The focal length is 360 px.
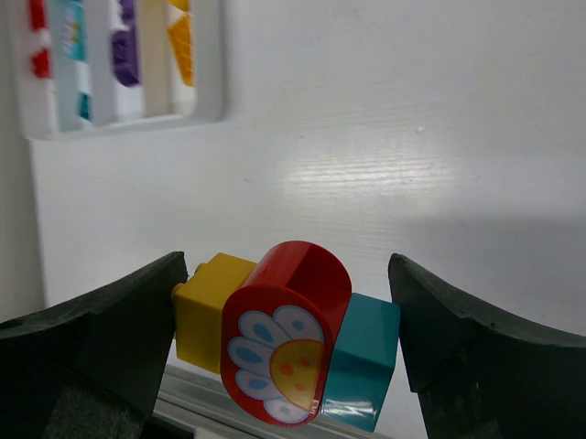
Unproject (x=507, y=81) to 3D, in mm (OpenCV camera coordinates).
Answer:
(149, -98, 257)

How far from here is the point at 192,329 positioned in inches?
4.93

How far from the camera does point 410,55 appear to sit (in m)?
0.286

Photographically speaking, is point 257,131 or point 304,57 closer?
point 304,57

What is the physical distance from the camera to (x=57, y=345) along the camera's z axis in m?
0.070

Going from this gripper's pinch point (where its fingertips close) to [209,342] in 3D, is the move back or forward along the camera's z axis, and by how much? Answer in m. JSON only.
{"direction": "back", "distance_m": 0.025}

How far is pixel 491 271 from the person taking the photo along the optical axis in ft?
0.899

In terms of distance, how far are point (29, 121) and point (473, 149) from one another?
58.3 cm

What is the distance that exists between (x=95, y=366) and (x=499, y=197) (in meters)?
0.273

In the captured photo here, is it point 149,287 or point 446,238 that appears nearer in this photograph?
point 149,287

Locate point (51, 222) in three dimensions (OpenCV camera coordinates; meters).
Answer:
(-0.396, 0.009, 0.564)

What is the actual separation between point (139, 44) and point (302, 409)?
1.279 feet

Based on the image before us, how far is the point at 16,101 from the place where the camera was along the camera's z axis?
59.2cm

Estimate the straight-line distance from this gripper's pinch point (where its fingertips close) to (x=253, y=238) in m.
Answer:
0.233

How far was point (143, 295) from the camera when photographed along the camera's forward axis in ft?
0.354

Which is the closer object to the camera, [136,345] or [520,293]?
[136,345]

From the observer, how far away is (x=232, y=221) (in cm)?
39.0

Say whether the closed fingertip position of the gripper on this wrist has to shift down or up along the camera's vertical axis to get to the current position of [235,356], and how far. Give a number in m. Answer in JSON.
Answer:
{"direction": "down", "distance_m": 0.028}

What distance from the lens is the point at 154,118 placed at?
0.369m

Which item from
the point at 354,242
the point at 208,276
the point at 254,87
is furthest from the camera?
the point at 254,87

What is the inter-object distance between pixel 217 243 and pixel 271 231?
0.244ft

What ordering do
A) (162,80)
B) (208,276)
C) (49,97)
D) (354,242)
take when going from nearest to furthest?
1. (208,276)
2. (354,242)
3. (162,80)
4. (49,97)

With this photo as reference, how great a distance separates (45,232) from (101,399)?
61.4 cm

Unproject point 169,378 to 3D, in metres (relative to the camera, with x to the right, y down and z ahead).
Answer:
(-0.174, 0.214, 0.473)

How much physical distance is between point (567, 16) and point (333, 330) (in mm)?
270

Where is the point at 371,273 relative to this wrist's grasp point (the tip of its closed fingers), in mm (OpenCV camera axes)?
(68, 31, 171)

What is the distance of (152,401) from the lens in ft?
0.379
